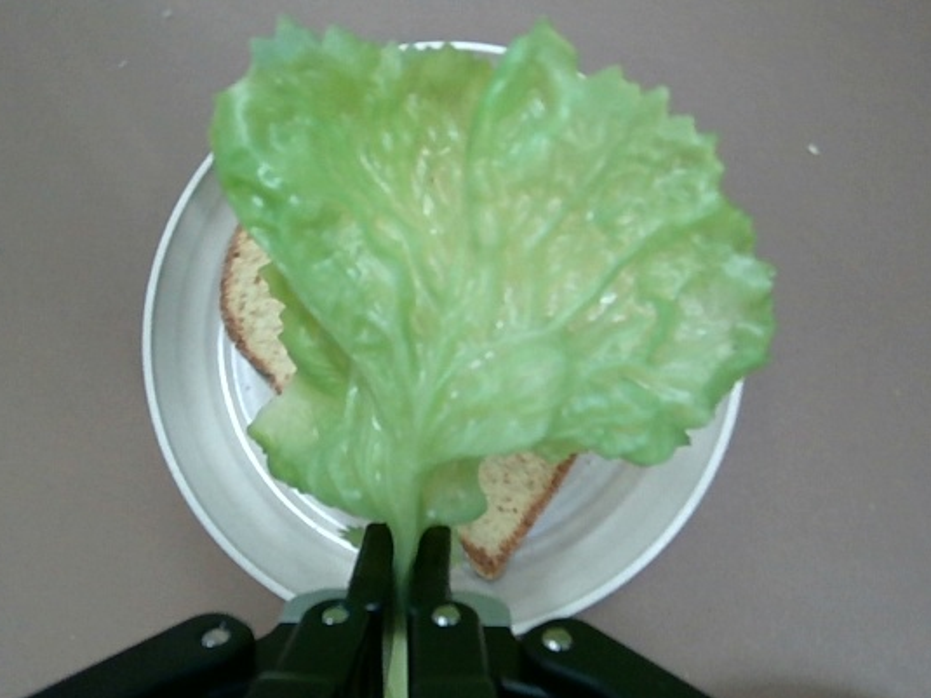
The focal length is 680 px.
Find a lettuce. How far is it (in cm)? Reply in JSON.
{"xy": [514, 267], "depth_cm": 12.7}
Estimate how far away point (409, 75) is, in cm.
13.4
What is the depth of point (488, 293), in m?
0.126
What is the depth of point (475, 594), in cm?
20.7
